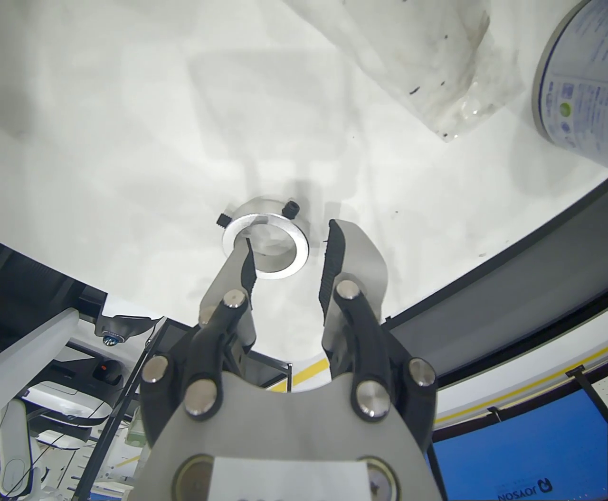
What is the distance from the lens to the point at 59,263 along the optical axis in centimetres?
16.8

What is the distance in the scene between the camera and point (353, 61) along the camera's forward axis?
8.3cm

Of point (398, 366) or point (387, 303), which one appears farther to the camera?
point (387, 303)

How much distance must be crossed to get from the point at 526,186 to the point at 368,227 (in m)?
0.086

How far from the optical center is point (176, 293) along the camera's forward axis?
180mm

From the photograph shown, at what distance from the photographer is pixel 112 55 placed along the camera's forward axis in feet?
0.282

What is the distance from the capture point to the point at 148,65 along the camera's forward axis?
8.8 centimetres

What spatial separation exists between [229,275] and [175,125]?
0.241ft

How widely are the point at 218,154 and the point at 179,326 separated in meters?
1.220

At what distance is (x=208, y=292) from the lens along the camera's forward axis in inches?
3.54

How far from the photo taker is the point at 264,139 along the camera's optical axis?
10.4 cm

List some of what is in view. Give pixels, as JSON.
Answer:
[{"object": "metal ring", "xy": [279, 224]}, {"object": "clear bag", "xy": [427, 71]}]

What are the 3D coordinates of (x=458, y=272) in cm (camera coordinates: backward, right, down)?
(-14.9, 11.4, 2.2)

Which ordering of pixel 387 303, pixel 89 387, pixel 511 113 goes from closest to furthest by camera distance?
1. pixel 511 113
2. pixel 387 303
3. pixel 89 387

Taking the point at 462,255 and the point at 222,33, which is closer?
the point at 222,33

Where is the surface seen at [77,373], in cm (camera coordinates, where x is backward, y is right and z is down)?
(-124.4, -127.5, 79.0)

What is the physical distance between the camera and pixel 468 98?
0.087 meters

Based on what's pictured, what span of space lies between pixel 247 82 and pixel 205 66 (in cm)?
1.8
